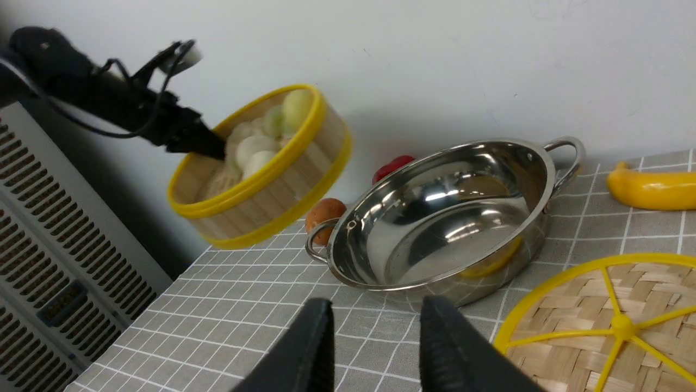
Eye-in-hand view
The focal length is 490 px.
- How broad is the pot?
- 265mm
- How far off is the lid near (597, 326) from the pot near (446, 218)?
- 292mm
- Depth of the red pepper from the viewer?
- 728mm
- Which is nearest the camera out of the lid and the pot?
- The lid
